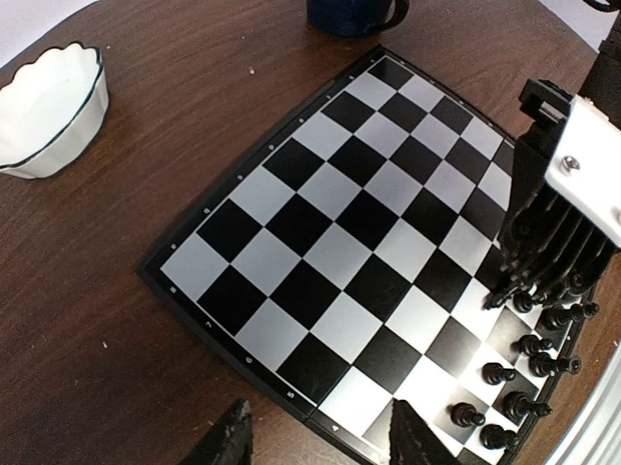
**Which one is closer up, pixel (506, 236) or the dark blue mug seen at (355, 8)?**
In the comparison between pixel (506, 236) and the dark blue mug seen at (355, 8), the closer to the camera is pixel (506, 236).

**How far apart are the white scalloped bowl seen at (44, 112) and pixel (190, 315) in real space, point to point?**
Taking depth into account, the white scalloped bowl seen at (44, 112) and pixel (190, 315) are 10.2 in apart.

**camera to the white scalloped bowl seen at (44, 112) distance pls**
The white scalloped bowl seen at (44, 112) is at a depth of 9.7 in.

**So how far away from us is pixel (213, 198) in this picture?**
In this image, the depth of pixel (213, 198) is roughly 8.5 in.

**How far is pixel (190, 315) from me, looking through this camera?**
The image puts pixel (190, 315) at a depth of 7.6 in.

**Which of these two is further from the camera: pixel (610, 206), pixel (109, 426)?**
Between pixel (610, 206) and pixel (109, 426), the greater distance from the camera belongs to pixel (109, 426).

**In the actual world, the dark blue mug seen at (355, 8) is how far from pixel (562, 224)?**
The actual distance between the dark blue mug seen at (355, 8) and pixel (562, 224) is close to 10.6 in.

